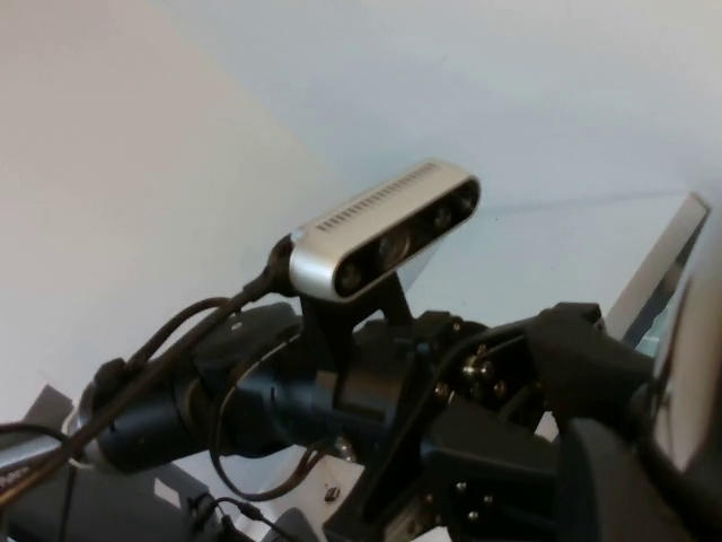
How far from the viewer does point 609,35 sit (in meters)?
0.637

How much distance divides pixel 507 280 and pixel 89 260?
1.948ft

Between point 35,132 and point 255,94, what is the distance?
1.149 feet

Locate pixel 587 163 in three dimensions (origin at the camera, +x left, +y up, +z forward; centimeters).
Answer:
(-27.2, 14.6, 82.0)

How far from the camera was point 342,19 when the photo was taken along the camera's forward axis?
84.7cm

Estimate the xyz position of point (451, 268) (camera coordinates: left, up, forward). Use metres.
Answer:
(-0.149, 0.029, 1.093)

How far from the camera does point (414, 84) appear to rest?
34.72 inches

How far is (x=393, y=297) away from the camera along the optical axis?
0.891 feet

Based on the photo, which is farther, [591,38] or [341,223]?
[591,38]

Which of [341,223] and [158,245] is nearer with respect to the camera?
[341,223]

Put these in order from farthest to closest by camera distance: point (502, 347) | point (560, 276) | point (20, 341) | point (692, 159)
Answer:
point (20, 341) → point (560, 276) → point (692, 159) → point (502, 347)

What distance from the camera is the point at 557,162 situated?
85.3cm

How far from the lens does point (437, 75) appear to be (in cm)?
84.0

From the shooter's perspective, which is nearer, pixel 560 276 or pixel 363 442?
pixel 363 442

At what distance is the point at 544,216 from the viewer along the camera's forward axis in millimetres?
948

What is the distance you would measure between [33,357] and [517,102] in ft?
2.420

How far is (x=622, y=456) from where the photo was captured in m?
0.099

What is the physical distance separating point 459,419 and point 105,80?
3.029ft

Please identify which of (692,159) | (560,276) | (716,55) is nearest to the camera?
(716,55)

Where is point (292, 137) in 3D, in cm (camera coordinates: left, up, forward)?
(11.1, 25.1, 115.4)

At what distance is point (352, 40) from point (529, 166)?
0.917ft

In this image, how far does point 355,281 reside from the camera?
9.56 inches

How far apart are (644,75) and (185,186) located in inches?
26.26
